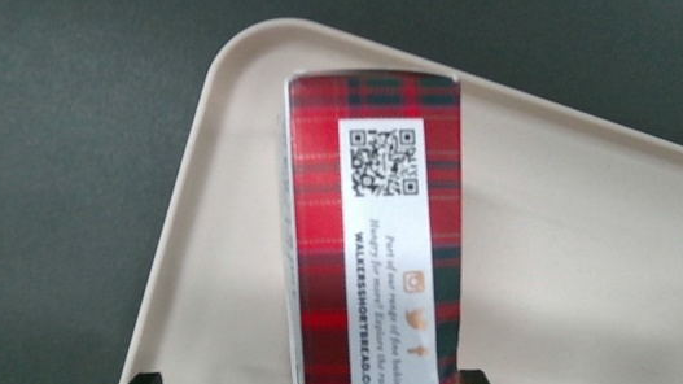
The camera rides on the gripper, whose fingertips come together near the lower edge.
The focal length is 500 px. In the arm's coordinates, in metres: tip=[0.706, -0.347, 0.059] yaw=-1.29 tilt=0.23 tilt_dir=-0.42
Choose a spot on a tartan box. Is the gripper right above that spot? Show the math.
Tartan box: at (372, 273)
Spot straight below the gripper: (307, 374)
Gap right in the picture ≈ 0.011 m
Gap up in the picture ≈ 0.038 m
Picture right, in the arm's axes = (cos(yaw), sin(yaw)) = (cos(-1.29), sin(-1.29)) = (0.277, -0.961)
Picture up, in the arm's axes = (-sin(yaw), cos(yaw)) = (0.961, 0.277)
Move = gap right · picture right + gap up · picture up = 0.011 · (0.277, -0.961) + 0.038 · (0.961, 0.277) = (0.040, 0.000) m
New position = tip + move = (0.706, -0.347) + (0.040, 0.000) = (0.746, -0.347) m
Distance to move = √(0.040² + 0.000²) = 0.040 m
Lined up (within 0.02 m)? 0.040 ≥ 0.02, so no
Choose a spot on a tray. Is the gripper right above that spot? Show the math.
Tray: at (574, 283)
Spot straight below the gripper: (307, 374)
Gap right in the picture ≈ 0.126 m
Gap up in the picture ≈ 0.020 m
Picture right, in the arm's axes = (cos(yaw), sin(yaw)) = (cos(-1.29), sin(-1.29)) = (0.277, -0.961)
Picture up, in the arm's axes = (-sin(yaw), cos(yaw)) = (0.961, 0.277)
Move = gap right · picture right + gap up · picture up = 0.126 · (0.277, -0.961) + 0.020 · (0.961, 0.277) = (0.054, -0.116) m
New position = tip + move = (0.706, -0.347) + (0.054, -0.116) = (0.760, -0.463) m
Distance to move = √(0.054² + (-0.116)²) = 0.128 m
Lined up (within 0.02 m)? 0.128 ≥ 0.02, so no
